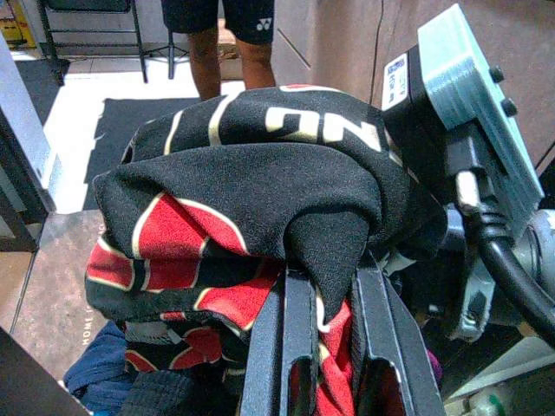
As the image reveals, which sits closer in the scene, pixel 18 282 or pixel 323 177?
pixel 323 177

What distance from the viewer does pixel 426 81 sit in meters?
0.099

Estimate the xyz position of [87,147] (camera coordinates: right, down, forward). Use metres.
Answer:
(-0.712, -0.224, 1.289)

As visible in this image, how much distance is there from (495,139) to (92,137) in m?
1.484

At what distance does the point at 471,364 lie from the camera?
0.698m

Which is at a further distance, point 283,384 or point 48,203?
point 48,203

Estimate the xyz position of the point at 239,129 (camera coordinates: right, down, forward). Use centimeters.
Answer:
(-1.2, -2.2, 9.7)

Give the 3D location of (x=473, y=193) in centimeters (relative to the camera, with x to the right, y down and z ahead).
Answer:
(4.7, -0.4, 8.8)

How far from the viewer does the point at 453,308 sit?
0.451 feet

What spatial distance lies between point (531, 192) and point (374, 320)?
0.070 m

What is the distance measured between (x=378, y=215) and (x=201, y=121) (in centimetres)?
5.6

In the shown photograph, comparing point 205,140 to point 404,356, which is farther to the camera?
point 205,140

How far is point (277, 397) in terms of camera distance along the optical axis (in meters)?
0.061

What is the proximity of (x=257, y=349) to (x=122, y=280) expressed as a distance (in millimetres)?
59

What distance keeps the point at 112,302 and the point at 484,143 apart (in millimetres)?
116

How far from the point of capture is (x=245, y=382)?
6.2 cm

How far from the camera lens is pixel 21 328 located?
833 mm

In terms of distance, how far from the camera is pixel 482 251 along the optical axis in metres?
0.088

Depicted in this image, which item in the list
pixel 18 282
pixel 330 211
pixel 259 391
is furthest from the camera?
pixel 18 282

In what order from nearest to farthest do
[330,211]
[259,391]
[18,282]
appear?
[259,391]
[330,211]
[18,282]

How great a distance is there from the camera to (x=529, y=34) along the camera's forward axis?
1.746ft

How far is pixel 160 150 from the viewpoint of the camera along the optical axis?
0.107m
